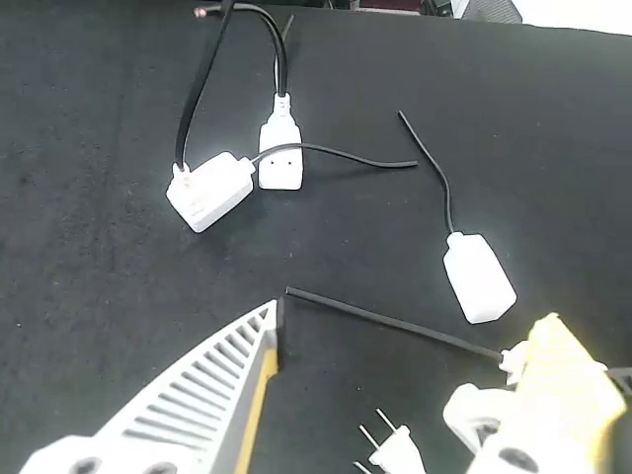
### How far from the spot at pixel (102, 95) is the spot at pixel (358, 202) in m?
0.205

### Please report the distance between the lens and the spot at pixel (372, 295). (Unit: m)
0.277

### Find the depth of the spot at pixel (522, 81). (Unit: m)
0.406

